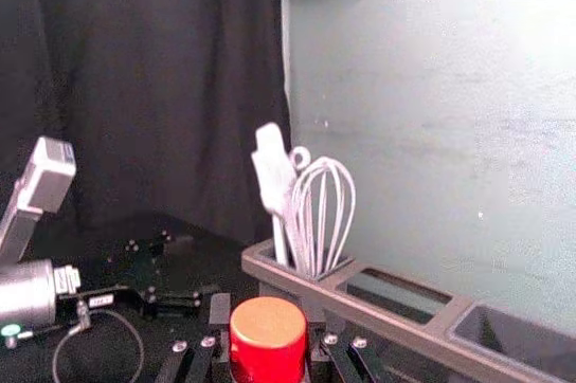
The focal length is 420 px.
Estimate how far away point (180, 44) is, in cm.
85.5
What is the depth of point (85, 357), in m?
0.454
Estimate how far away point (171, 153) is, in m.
0.905
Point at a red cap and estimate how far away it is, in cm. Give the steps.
Position in the image: (266, 324)
Endpoints: (231, 344), (305, 344)
Span in the image = 305 - 231 = 74 px
Actual span ~ 2.4 cm
Depth = focal length * actual span / span in the image = 420 * 2.4 / 74 = 13.6 cm
